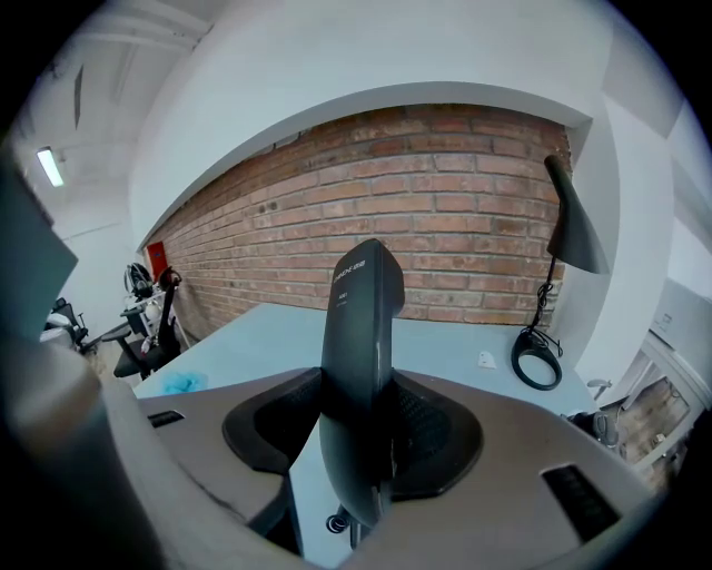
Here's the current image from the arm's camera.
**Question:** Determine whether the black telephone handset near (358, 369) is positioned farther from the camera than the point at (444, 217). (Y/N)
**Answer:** N

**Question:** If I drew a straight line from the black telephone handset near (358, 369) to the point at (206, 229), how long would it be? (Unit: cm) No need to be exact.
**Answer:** The distance is about 128 centimetres.

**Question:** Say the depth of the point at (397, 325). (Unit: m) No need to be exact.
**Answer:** Roughly 0.55 metres.

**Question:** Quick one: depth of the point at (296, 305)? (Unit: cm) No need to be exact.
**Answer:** The point at (296, 305) sits about 75 centimetres away.

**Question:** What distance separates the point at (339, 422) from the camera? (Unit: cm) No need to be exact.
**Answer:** Looks like 8 centimetres.

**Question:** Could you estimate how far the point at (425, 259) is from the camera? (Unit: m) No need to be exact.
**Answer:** The point at (425, 259) sits about 0.50 metres away.

